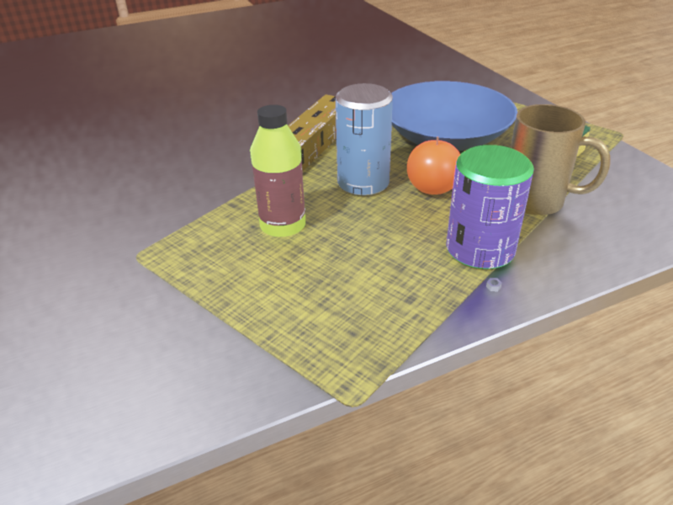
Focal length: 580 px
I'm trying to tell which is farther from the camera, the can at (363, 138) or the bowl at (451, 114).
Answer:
The bowl lies farther out.
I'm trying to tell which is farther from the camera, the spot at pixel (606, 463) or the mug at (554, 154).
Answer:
The spot at pixel (606, 463) lies farther out.
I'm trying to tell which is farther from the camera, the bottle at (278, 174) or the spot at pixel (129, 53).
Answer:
The spot at pixel (129, 53) lies farther out.
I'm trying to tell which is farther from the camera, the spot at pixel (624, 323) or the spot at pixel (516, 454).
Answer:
The spot at pixel (624, 323) lies farther out.
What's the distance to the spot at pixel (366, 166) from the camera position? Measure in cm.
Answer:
Approximately 69.1 cm.
